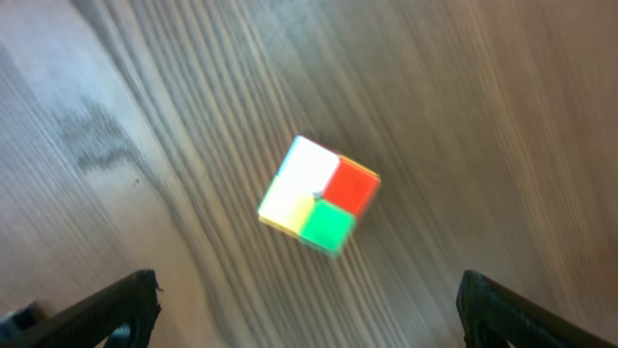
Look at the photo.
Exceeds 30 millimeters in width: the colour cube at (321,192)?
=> Yes
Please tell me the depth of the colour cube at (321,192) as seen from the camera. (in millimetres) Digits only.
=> 169
